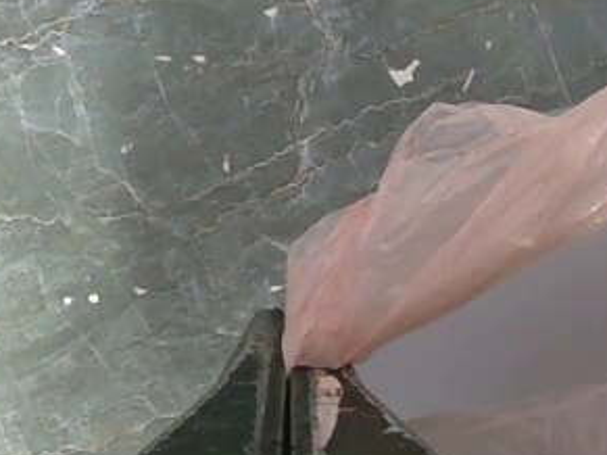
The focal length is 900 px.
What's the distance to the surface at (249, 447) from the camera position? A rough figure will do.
The surface at (249, 447) sits about 0.09m away.

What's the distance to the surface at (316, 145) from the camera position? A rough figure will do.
The surface at (316, 145) sits about 0.28m away.

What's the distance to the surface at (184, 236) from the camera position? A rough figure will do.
The surface at (184, 236) sits about 0.27m away.

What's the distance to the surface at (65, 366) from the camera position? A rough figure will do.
The surface at (65, 366) sits about 0.26m away.

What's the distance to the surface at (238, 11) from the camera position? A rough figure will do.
The surface at (238, 11) sits about 0.27m away.

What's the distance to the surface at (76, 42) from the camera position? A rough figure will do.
The surface at (76, 42) sits about 0.26m away.

